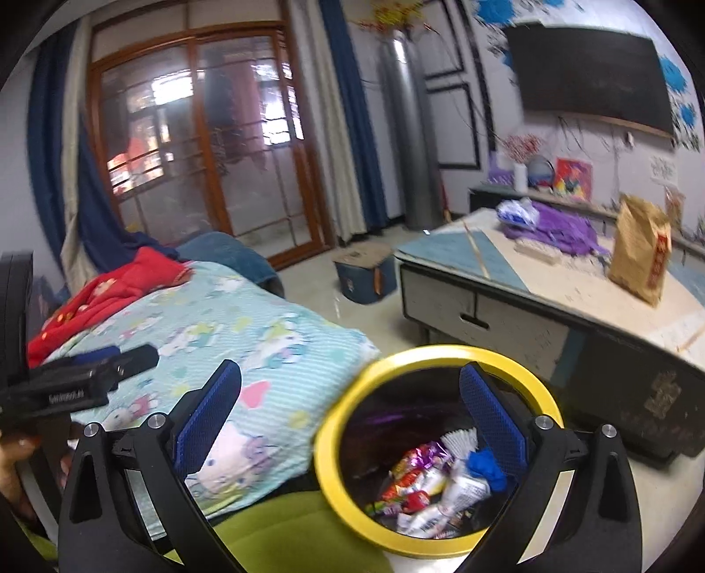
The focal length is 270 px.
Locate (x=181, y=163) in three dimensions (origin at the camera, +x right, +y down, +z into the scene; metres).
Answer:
(-1.217, -0.909, 1.516)

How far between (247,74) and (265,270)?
179.2 centimetres

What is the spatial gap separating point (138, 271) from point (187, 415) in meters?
0.723

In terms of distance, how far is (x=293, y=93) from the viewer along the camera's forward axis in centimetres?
180.6

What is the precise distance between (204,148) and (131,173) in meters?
0.581

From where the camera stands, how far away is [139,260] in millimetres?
578

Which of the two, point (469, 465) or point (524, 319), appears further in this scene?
point (524, 319)

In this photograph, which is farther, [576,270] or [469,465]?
[576,270]

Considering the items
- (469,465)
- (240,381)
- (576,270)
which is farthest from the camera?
(576,270)

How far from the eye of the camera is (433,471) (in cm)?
35.0

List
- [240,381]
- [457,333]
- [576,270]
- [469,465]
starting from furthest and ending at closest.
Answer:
[457,333] → [576,270] → [469,465] → [240,381]

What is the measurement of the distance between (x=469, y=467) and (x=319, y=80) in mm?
2357

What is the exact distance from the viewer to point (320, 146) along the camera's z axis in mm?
1955

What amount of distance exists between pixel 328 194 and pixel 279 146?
23.27 inches

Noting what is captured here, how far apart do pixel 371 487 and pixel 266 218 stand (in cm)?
206.9

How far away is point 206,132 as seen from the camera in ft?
4.939

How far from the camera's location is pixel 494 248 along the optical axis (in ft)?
2.618

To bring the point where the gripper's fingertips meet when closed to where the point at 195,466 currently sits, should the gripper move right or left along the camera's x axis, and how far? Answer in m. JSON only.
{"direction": "left", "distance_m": 0.052}

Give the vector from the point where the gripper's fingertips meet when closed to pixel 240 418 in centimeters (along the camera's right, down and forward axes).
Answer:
(-10.8, 8.9, 9.6)

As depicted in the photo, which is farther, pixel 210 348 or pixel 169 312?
pixel 169 312

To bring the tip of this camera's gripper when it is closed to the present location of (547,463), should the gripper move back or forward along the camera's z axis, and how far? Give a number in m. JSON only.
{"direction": "back", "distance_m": 0.082}

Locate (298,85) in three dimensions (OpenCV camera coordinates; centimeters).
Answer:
(-43.4, -168.5, 173.6)

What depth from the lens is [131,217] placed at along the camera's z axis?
1402 mm

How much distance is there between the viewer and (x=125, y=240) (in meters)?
1.230

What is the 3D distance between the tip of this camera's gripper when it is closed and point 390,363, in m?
0.232

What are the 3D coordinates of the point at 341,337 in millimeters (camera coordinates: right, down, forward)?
(-12, 60, 332)

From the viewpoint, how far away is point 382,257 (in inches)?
54.57
